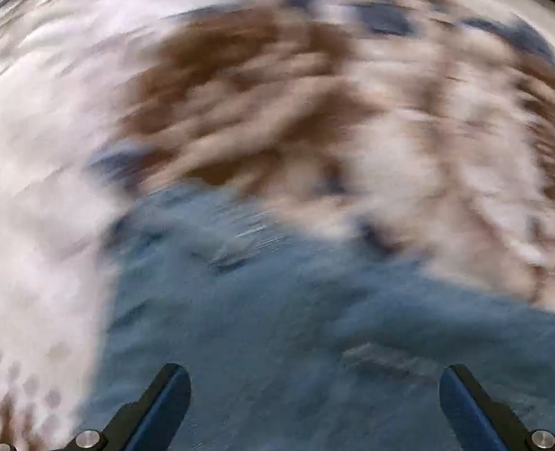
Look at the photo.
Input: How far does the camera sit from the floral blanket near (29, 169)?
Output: 0.190 metres.
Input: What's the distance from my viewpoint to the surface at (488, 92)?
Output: 0.169 metres.
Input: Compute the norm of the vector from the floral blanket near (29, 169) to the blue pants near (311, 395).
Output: 0.227 metres.
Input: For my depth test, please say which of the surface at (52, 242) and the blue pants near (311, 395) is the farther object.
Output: The surface at (52, 242).
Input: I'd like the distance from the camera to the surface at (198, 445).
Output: 0.145 metres.
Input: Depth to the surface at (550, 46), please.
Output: 0.173 metres.
